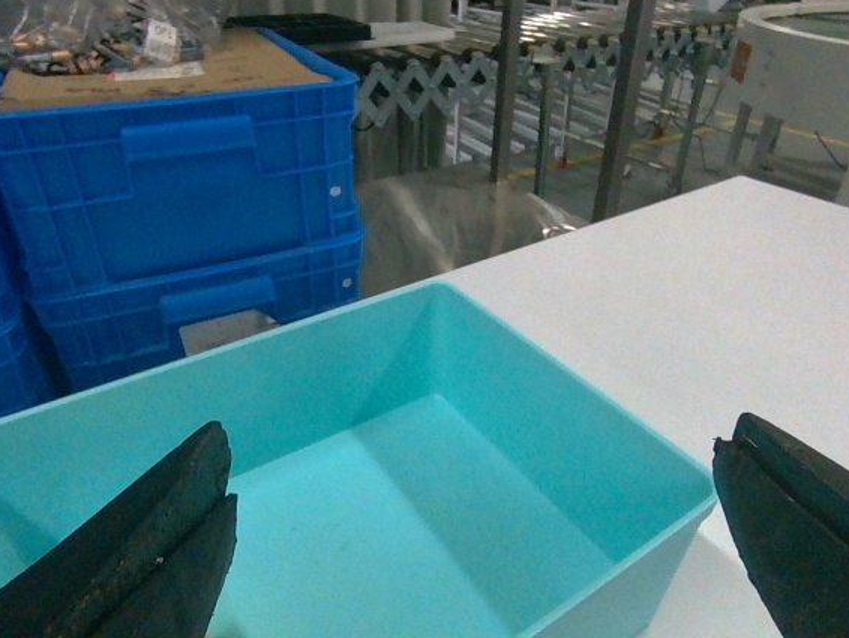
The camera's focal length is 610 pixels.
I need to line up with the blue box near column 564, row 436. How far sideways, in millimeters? right: 73 mm
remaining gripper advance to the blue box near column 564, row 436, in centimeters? 19.1 cm
